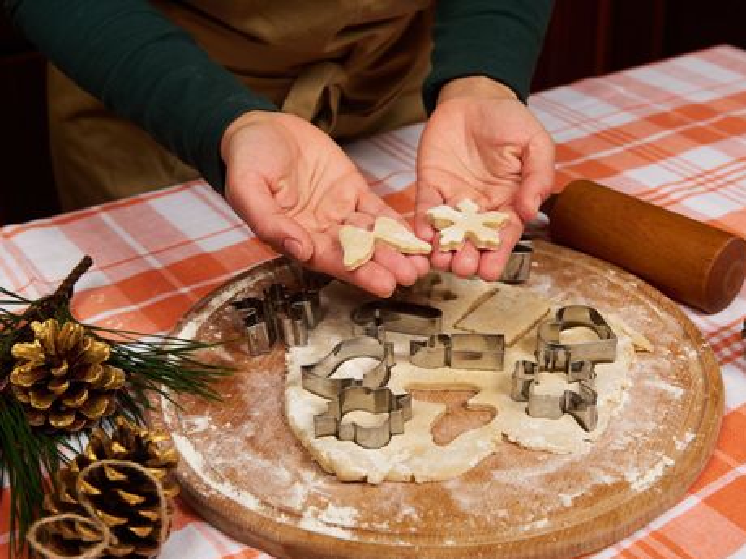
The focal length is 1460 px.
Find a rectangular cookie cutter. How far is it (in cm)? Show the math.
Pixel: (459, 352)
Edges: (409, 352), (505, 352)
Span in the image = 505 - 409 = 96 px
True span ≈ 6.6 cm
Depth = focal length · true span / span in the image = 1460 · 6.6 / 96 = 100.4 cm
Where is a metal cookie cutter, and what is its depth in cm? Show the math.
Pixel: (370, 405)
Edges: (315, 423), (411, 409)
Span in the image = √((411 - 315)² + (423 - 409)²) = 97 px
True span ≈ 6.3 cm
Depth = focal length · true span / span in the image = 1460 · 6.3 / 97 = 94.8 cm
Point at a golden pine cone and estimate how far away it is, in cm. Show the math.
Pixel: (64, 376)
Edges: (31, 324), (99, 418)
Span in the image = √((99 - 31)² + (418 - 324)²) = 116 px
True span ≈ 7.4 cm
Depth = focal length · true span / span in the image = 1460 · 7.4 / 116 = 93.1 cm
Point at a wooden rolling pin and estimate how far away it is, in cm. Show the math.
Pixel: (651, 243)
Edges: (545, 201), (741, 282)
Span in the image = √((741 - 545)² + (282 - 201)²) = 212 px
True span ≈ 16.4 cm
Depth = focal length · true span / span in the image = 1460 · 16.4 / 212 = 112.9 cm
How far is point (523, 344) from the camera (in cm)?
104.0
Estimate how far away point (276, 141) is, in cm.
109.5
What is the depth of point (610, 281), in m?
1.120
